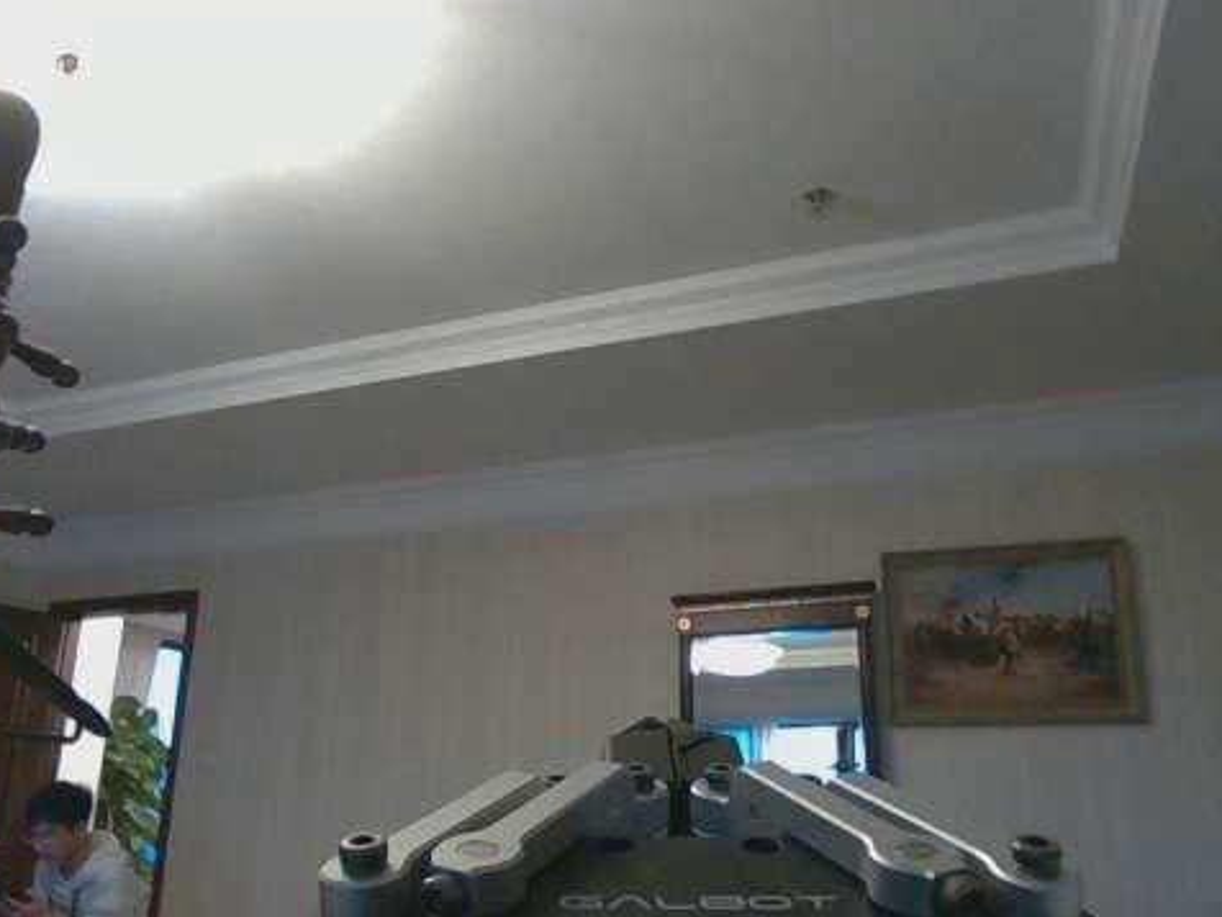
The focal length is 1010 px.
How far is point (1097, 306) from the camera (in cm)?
292.1
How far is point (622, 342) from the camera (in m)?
3.166
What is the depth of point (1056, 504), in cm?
348.9
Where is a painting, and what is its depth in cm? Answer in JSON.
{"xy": [1005, 633], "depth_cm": 342.8}
